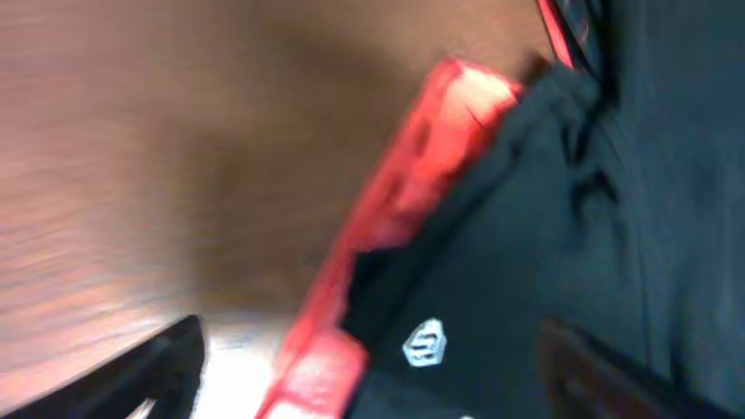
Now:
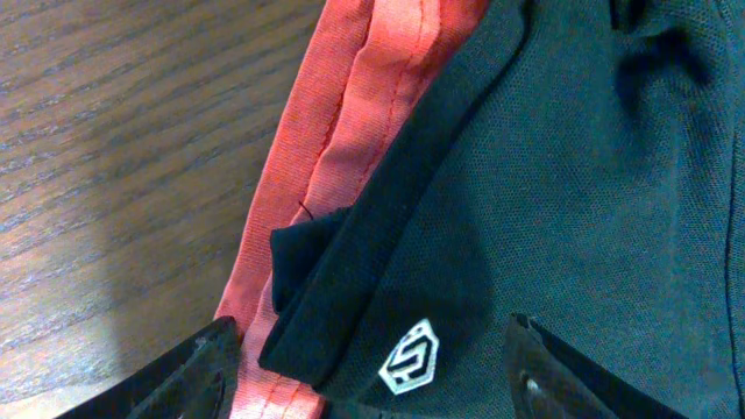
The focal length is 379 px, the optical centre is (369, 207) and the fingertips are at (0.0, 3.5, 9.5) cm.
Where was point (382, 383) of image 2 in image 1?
[404, 356]
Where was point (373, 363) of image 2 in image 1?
[399, 341]
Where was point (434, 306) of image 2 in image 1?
[444, 313]
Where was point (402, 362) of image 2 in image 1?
[418, 346]
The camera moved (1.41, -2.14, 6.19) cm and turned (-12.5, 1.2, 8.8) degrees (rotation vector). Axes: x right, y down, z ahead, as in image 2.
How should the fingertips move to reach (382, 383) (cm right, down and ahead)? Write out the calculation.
Same point in image 1: (404, 356)
Lens distortion: small
With the camera's turn undone = (404, 356) rotated by (12.5, -1.2, -8.8) degrees = (409, 261)
Shift in y = 261 - 383 = -122 px
Pixels from centre = 261 - 207 = 54 px
Depth = (focal length × move down - pixels from centre × move ahead) / shift = (379 × (-2.14) - 54 × 6.19) / (-122) = (-811.06 - 334.26) / (-122) = -1145.32 / (-122) = 9.4 cm
Right of the camera = (x - centre x) × depth / focal length = (382 - 369) × 9.4 / 379 = 0.3 cm
Down from the camera = (y - centre y) × depth / focal length = (383 - 207) × 9.4 / 379 = 4.4 cm
From the fingertips = (right, down, depth) - fingertips = (0.3, 4.4, 9.4) - (0.0, 3.5, 9.5) = (0.3, 0.9, -0.1) cm
Between the fingers? yes
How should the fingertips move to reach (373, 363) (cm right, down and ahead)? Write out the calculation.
Same point in image 1: (399, 341)
Lens distortion: small
With the camera's turn undone = (399, 341) rotated by (12.5, -1.2, -8.8) degrees = (403, 248)
Shift in y = 248 - 363 = -115 px
Pixels from centre = 248 - 207 = 41 px
Depth = (focal length × move down - pixels from centre × move ahead) / shift = (379 × (-2.14) - 41 × 6.19) / (-115) = (-811.06 - 253.79) / (-115) = -1064.85 / (-115) = 9.3 cm
Right of the camera = (x - centre x) × depth / focal length = (373 - 369) × 9.3 / 379 = 0.1 cm
Down from the camera = (y - centre y) × depth / focal length = (363 - 207) × 9.3 / 379 = 3.8 cm
From the fingertips = (right, down, depth) - fingertips = (0.1, 3.8, 9.3) - (0.0, 3.5, 9.5) = (0.1, 0.3, -0.2) cm
Between the fingers? yes
